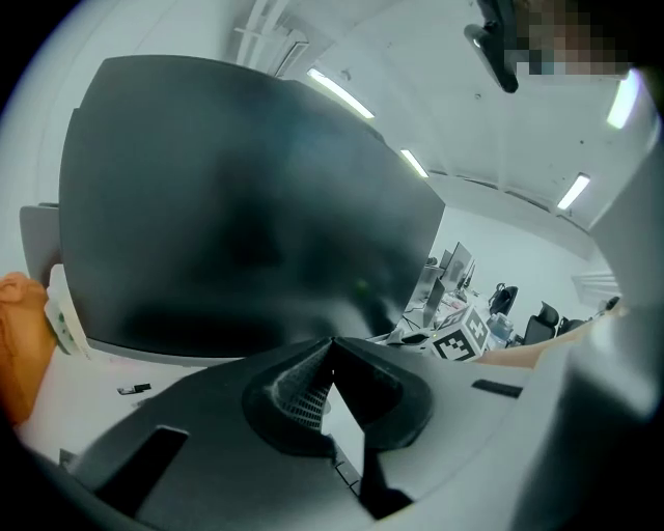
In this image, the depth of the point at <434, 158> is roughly 128.4 in.
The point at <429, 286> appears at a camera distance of 40.4 in.
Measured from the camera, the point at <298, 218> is 5.7 in away.
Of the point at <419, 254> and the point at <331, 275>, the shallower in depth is the point at <331, 275>.
